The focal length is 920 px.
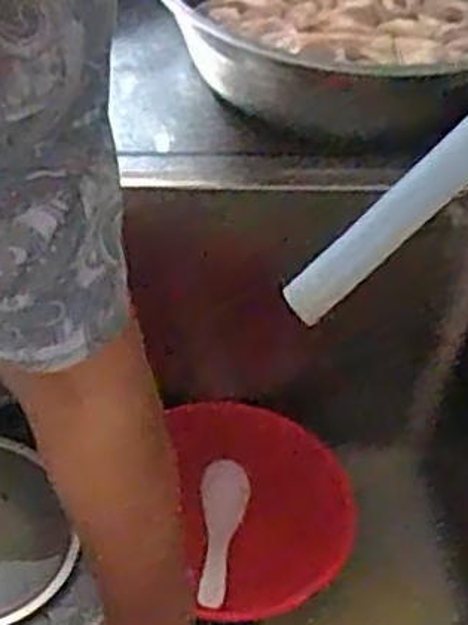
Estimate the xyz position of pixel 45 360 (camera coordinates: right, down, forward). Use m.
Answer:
(-0.081, 0.020, 0.392)

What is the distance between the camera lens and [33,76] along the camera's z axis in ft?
0.895

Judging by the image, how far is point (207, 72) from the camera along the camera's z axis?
66.7 centimetres

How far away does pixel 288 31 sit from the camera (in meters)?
0.678

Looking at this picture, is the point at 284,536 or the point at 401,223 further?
the point at 284,536

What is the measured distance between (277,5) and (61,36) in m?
0.461

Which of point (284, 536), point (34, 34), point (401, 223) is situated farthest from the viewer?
point (284, 536)

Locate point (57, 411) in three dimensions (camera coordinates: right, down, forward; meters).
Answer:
(-0.090, 0.051, 0.464)

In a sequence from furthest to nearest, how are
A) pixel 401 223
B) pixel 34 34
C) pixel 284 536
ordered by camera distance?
pixel 284 536 > pixel 401 223 > pixel 34 34

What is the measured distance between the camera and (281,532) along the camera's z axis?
2.370 feet

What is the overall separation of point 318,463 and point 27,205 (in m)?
0.463

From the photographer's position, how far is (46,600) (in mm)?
613

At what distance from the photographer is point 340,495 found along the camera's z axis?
718mm

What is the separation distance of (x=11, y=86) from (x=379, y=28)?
468 millimetres

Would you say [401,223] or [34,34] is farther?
[401,223]

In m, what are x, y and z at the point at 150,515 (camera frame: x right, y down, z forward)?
(-0.044, 0.107, 0.475)

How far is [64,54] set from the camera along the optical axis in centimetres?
27.9

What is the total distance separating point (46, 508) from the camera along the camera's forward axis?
65.8 centimetres

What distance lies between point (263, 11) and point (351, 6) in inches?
2.53

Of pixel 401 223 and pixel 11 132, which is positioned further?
pixel 401 223

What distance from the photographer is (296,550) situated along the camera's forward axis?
2.338 ft

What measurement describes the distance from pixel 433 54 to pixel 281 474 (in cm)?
32.7

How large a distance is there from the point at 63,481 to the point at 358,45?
1.215ft
